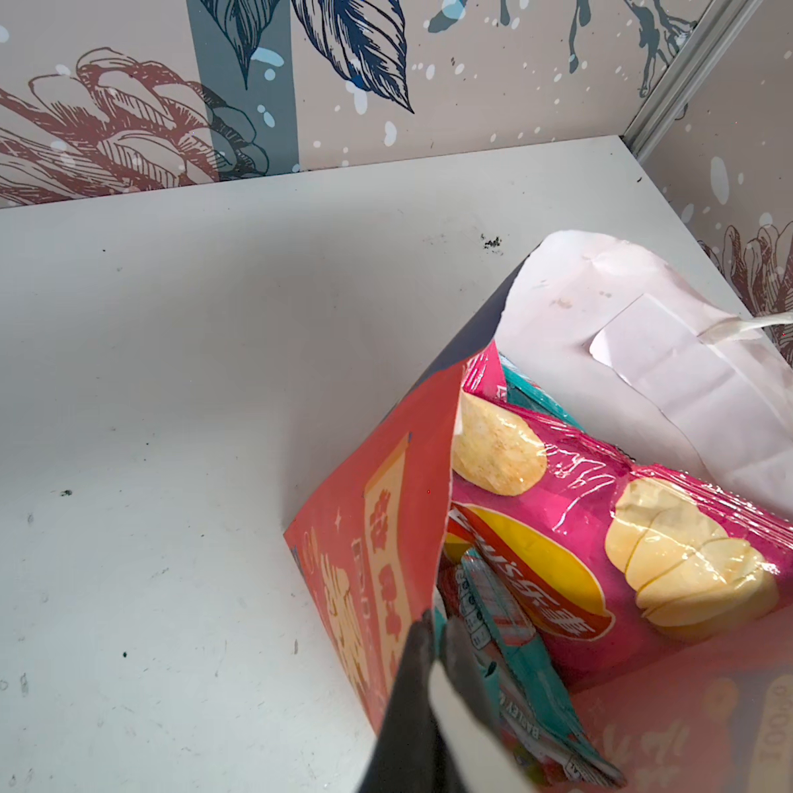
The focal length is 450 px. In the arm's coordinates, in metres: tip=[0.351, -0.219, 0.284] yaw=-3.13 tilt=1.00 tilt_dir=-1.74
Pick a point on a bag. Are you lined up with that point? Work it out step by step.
Bag: at (592, 312)
Going straight down, the gripper lands at: (328, 653)
Error right in the picture: about 0.093 m
Error up in the picture: about 0.133 m
Picture right, in the arm's axes = (cos(yaw), sin(yaw)) = (cos(-3.13), sin(-3.13)) = (-1.000, -0.012)
Picture up, in the arm's axes = (-sin(yaw), cos(yaw)) = (0.012, -1.000)
Move = error right * picture right + error up * picture up = 0.093 * (-1.000, -0.012) + 0.133 * (0.012, -1.000) = (-0.091, -0.134) m
Target = tip + move = (0.351, -0.219) + (-0.091, -0.134) = (0.260, -0.353) m
Distance to move = sqrt((-0.091)^2 + (-0.134)^2) = 0.162 m
Lined up (within 0.02 m)? 0.162 >= 0.02, so no
